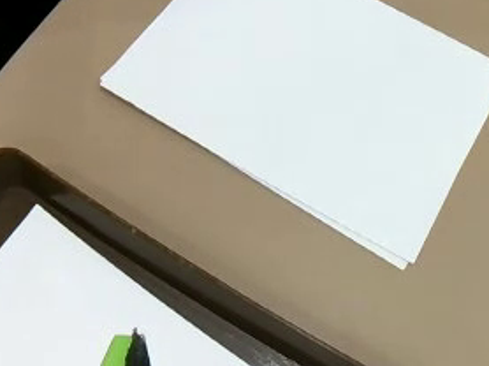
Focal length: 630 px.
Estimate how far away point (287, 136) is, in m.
0.517
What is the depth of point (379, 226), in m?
0.493
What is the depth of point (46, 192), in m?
0.462
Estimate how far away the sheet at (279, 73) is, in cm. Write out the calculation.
Physical size ~ 29.4 cm
Edge pixels: (164, 11), (458, 170)
Apparent size = sqrt((458 - 164)**2 + (170 - 11)**2) = 334 px
Distance = focal length * physical size / apparent size = 630 * 29.4 / 334 = 55.5 cm
